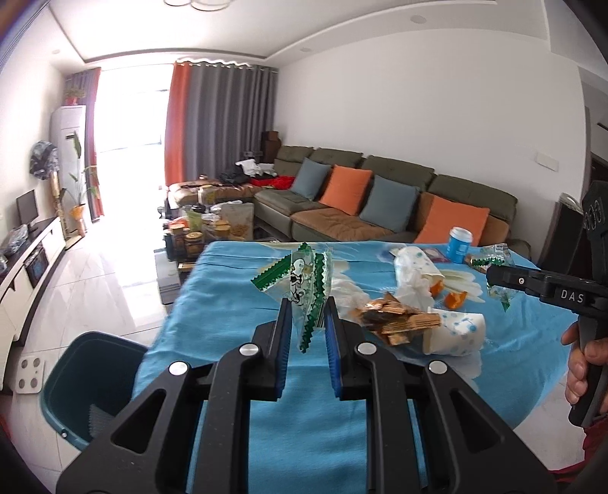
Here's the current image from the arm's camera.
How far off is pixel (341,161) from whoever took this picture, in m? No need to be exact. 2.27 m
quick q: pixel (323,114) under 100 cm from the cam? No
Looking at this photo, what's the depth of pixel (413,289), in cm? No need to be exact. 31 cm
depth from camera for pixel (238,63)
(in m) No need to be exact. 2.85 m
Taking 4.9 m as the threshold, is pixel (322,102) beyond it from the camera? No
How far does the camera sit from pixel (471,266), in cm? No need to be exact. 46 cm
